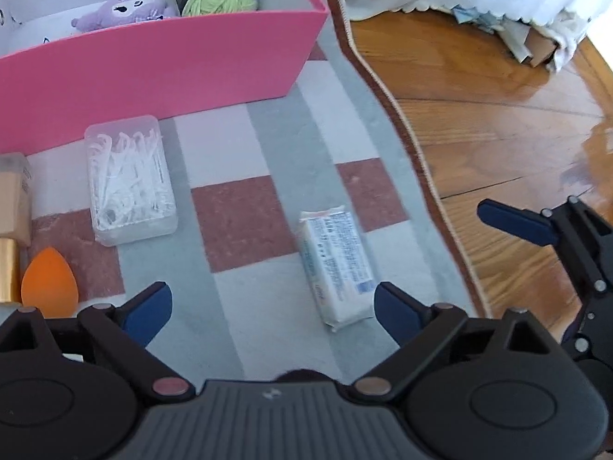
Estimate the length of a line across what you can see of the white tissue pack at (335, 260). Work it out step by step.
True size ≈ 8.7 cm
Edges: (319, 211), (356, 321)
Size in pixels = √((356 − 319)² + (321 − 211)²) = 116 px
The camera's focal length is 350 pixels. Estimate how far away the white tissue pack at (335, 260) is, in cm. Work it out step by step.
Distance from the camera = focal length × true size / size in pixels = 350 × 8.7 / 116 = 26.2 cm
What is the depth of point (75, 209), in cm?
23.2
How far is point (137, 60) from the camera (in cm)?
20.8
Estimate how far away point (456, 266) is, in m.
0.302
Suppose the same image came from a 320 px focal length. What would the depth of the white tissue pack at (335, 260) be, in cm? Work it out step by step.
Distance from the camera = focal length × true size / size in pixels = 320 × 8.7 / 116 = 24.0 cm
